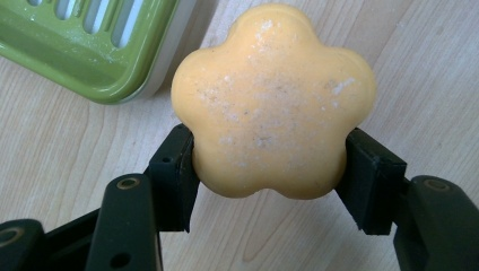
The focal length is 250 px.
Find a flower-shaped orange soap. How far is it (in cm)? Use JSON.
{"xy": [273, 93], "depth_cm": 7.0}
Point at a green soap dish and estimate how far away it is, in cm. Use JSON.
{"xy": [98, 44], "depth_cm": 11.8}
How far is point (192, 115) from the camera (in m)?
0.076
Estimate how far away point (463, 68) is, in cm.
12.5
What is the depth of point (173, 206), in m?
0.072
